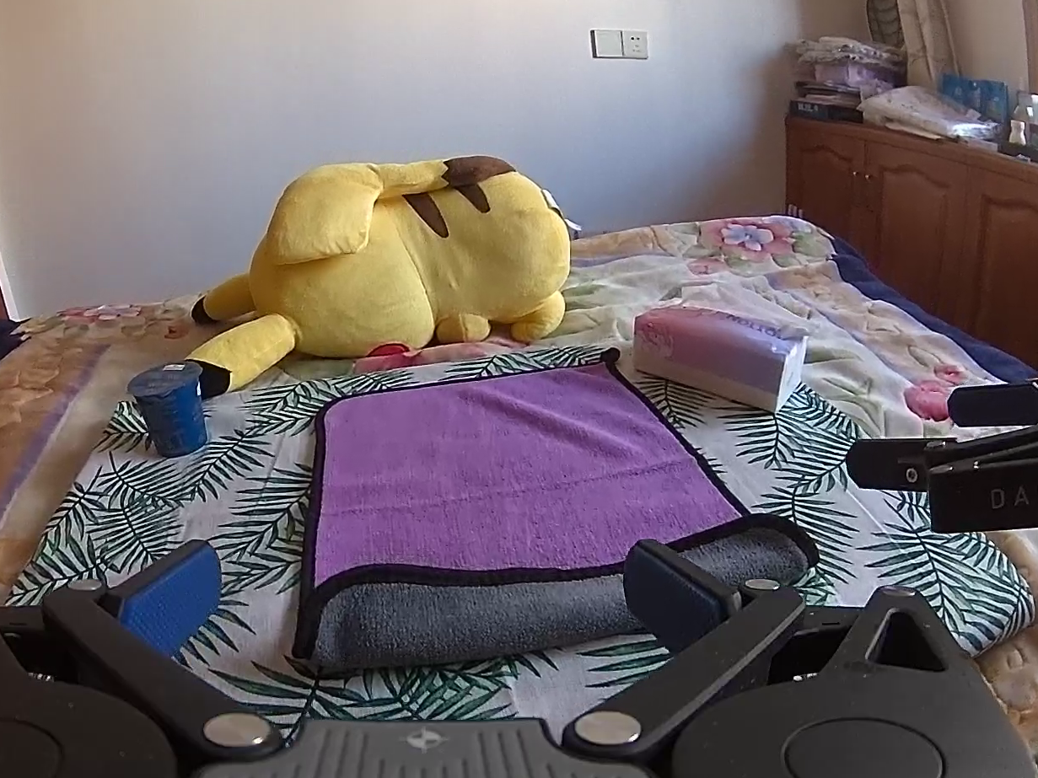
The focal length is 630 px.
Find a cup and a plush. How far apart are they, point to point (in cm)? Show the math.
Cup: at (170, 409), depth ≈ 49.7 cm
Plush: at (413, 264), depth ≈ 70.5 cm
Difference across the image ≈ 25.7 cm
Depth difference = 70.5 − 49.7 = 20.8 cm
Distance = √(difference across the image² + depth difference²) = √(25.7² + 20.8²) = 33.1 cm
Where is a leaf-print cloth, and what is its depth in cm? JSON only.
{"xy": [253, 474], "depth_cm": 48.5}
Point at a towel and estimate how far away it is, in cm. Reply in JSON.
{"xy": [506, 466], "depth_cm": 45.8}
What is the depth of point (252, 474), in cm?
48.6
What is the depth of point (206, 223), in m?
1.645
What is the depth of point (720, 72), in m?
1.555
